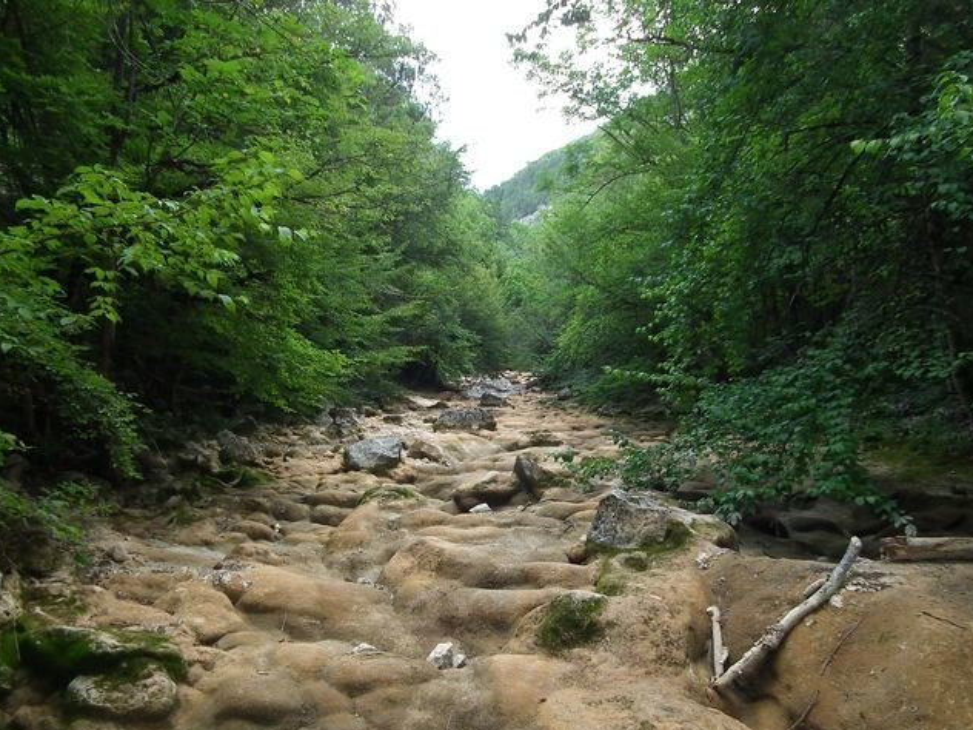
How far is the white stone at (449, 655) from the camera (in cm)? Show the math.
Edges: (425, 658), (468, 658)
Actual span ≈ 30.6 cm
Span in pixels = 468 - 425 = 43 px
Focal length ≈ 660 px
Distance = focal length · actual span / span in pixels = 660 · 30.6 / 43 = 469.7 cm
